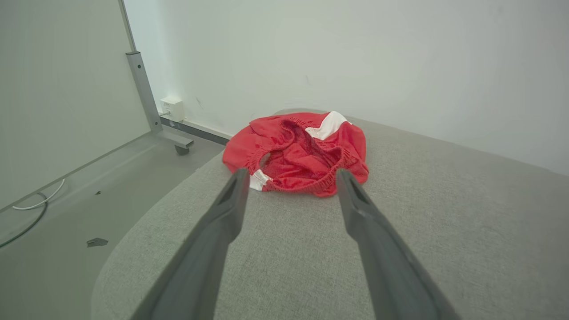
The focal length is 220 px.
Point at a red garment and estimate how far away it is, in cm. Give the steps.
Pixel: (307, 143)
Edge pixels: (222, 157), (365, 153)
Size in pixels = sqrt((365 - 222)^2 + (157 - 153)^2) = 143 px
Real size ≈ 20.3 cm
Depth = focal length * real size / size in pixels = 220 * 20.3 / 143 = 31.2 cm
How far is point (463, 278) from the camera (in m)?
0.191
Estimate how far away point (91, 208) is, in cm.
67.8
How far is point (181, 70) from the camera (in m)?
0.834
